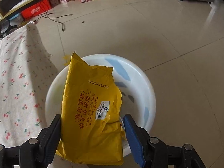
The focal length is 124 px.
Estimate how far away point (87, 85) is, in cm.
13.0
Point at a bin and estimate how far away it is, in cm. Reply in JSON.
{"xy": [150, 96], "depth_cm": 18.0}
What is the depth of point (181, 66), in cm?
52.2
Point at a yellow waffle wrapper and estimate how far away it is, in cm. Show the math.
Location: (91, 112)
Endpoints: (61, 106), (119, 113)
Span in the image = sqrt((119 - 61)^2 + (113 - 106)^2) = 58 px
Physical span: about 5.7 cm
Distance = focal length * physical span / span in the image = 124 * 5.7 / 58 = 12.2 cm
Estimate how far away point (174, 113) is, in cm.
43.9
